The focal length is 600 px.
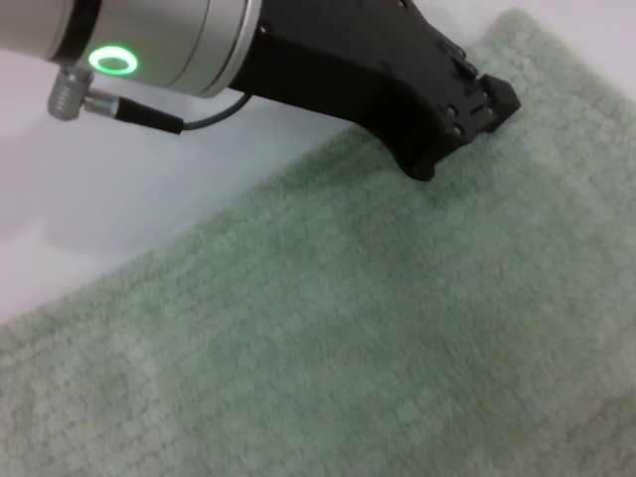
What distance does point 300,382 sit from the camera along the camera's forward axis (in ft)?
0.776

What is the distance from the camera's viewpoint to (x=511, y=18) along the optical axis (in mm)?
294

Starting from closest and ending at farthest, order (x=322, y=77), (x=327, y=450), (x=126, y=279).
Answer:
(x=322, y=77) < (x=327, y=450) < (x=126, y=279)

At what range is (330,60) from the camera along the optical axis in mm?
192

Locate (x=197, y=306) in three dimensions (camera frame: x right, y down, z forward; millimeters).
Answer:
(-53, 28, 251)

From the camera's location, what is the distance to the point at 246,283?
0.253m

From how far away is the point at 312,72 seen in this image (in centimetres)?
19.4

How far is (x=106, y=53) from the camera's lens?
164mm

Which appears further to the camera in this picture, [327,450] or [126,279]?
[126,279]

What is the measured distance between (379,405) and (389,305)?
0.040 m

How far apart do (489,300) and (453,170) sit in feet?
0.199

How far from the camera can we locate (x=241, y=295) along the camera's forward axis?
251 mm

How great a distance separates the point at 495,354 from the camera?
23.6 cm

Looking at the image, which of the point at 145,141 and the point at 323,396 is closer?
the point at 323,396

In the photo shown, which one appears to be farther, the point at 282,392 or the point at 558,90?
the point at 558,90

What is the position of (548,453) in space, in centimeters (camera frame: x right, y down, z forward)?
(8.1, 7.8, 22.2)

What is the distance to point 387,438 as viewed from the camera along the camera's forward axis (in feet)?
0.744

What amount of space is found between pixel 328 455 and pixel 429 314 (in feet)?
0.221

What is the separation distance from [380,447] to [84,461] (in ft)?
0.366

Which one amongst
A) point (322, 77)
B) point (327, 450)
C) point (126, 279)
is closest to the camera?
point (322, 77)

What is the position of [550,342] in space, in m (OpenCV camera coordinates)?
(0.088, 0.040, 0.237)

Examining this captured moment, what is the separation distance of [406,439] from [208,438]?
75 millimetres

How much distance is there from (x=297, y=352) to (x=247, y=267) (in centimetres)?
4.2
